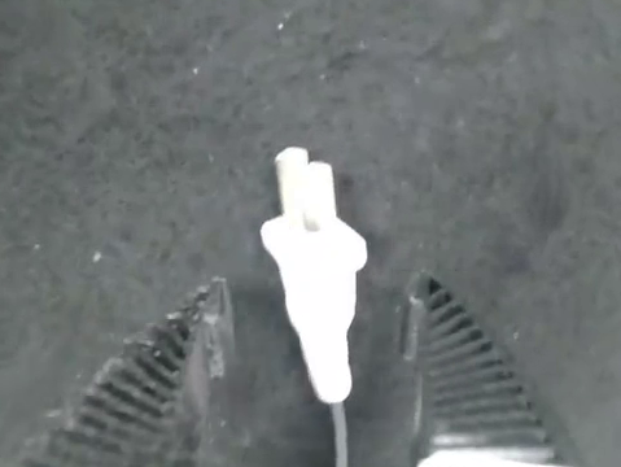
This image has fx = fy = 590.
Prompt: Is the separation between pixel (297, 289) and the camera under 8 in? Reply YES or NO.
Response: YES

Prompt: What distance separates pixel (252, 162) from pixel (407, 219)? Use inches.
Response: 1.5 in

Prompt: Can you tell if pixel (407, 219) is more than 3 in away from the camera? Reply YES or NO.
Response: YES

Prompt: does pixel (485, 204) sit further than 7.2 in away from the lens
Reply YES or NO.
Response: NO

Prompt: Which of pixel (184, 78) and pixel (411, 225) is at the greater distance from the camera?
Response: Pixel (411, 225)

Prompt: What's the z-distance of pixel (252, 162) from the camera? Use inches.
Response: 4.7 in

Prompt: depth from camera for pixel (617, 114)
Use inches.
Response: 5.3 in

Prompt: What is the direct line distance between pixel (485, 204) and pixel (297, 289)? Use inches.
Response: 1.9 in

